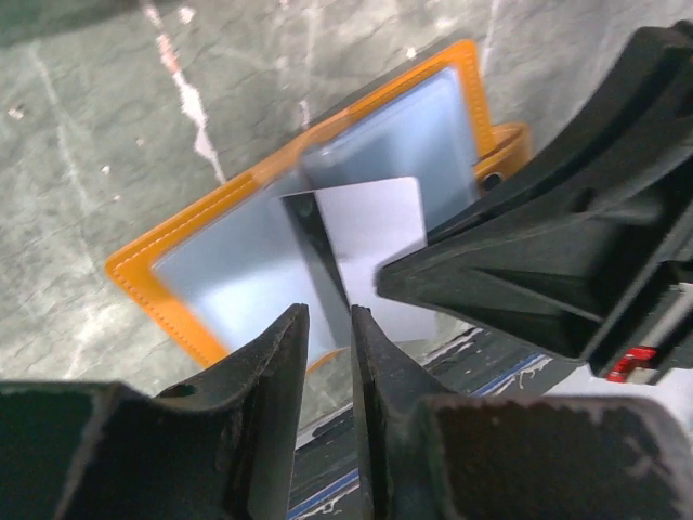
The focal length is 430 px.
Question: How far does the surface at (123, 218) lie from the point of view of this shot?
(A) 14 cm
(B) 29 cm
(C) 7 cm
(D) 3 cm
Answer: (A)

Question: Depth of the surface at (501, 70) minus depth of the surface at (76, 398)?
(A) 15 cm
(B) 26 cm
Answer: (A)

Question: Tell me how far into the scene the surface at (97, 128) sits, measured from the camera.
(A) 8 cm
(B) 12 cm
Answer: (B)

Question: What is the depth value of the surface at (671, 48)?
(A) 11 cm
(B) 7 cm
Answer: (A)

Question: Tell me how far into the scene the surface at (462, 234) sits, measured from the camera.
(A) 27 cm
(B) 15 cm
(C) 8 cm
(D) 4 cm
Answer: (B)

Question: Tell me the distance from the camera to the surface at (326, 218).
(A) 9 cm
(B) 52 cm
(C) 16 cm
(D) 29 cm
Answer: (C)

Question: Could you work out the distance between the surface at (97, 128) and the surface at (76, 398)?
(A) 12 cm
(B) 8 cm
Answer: (A)

